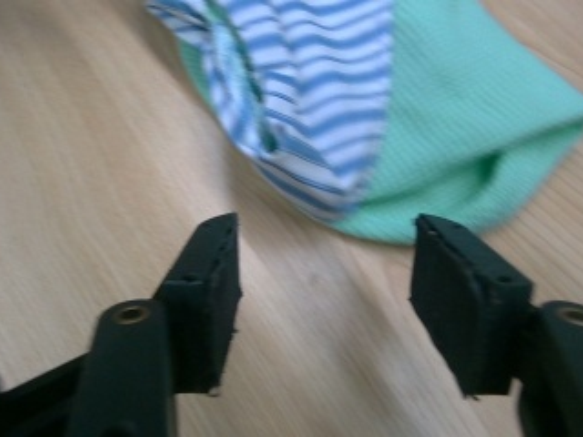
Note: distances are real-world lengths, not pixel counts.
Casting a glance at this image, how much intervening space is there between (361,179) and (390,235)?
0.02 metres

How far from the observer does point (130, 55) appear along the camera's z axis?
168mm

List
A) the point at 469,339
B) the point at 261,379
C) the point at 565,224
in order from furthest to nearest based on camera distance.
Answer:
the point at 565,224, the point at 261,379, the point at 469,339

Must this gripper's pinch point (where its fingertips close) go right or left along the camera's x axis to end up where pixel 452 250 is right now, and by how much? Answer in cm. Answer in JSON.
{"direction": "right", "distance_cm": 2.4}

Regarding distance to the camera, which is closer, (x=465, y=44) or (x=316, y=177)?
(x=316, y=177)

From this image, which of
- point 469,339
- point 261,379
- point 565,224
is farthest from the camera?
point 565,224

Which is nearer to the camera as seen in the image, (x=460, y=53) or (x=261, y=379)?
(x=261, y=379)

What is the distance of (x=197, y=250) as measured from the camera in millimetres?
81

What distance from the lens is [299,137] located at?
0.13 m

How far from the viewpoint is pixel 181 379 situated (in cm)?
7.3

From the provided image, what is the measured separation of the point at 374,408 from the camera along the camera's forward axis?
0.12 metres

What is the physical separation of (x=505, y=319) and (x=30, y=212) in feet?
0.49

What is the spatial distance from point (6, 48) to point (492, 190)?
8.08 inches

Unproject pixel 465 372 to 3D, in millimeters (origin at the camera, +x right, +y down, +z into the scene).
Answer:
(33, 29, 75)

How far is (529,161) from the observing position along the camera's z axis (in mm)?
151

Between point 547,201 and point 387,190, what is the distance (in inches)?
2.52

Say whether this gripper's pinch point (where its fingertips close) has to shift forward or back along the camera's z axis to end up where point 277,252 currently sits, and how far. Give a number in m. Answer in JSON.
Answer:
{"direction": "forward", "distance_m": 0.025}

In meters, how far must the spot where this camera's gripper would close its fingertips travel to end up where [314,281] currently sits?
0.03

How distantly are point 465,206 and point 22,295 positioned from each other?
154mm

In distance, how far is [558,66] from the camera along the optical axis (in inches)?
6.89

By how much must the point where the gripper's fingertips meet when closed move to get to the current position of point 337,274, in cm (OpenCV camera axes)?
(0.7, 1.3, 2.3)

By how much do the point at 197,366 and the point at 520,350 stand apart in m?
0.06

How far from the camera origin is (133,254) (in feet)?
0.44

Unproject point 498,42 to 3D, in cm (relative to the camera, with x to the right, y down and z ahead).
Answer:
(8.5, -7.3, 16.2)

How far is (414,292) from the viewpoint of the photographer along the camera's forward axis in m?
0.10

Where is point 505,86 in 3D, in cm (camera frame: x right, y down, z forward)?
(8.4, -5.2, 15.4)
